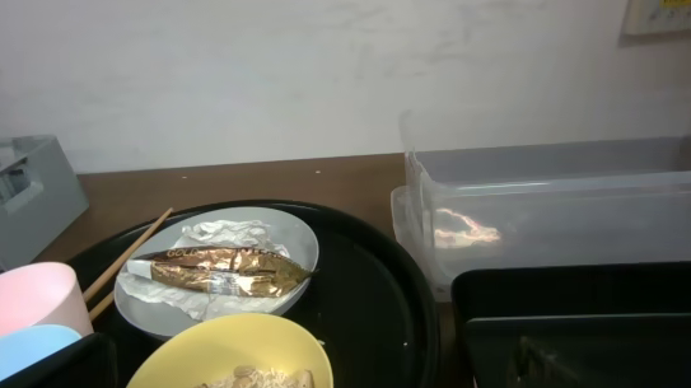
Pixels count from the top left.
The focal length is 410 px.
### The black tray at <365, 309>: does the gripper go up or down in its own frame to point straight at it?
down

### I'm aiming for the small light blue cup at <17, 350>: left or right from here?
left

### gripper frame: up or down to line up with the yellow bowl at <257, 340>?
down

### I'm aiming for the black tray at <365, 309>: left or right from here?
right

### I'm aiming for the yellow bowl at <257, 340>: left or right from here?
left

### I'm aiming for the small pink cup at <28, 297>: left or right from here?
left

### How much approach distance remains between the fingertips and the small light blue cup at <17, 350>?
about 9.9 cm

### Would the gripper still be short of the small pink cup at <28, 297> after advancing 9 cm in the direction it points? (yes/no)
yes

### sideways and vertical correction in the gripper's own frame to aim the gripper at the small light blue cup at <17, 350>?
16.2 cm left; 9.5 cm down

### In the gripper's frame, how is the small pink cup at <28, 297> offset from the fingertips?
19.6 cm left; 10.5 cm down; 15.9 cm forward

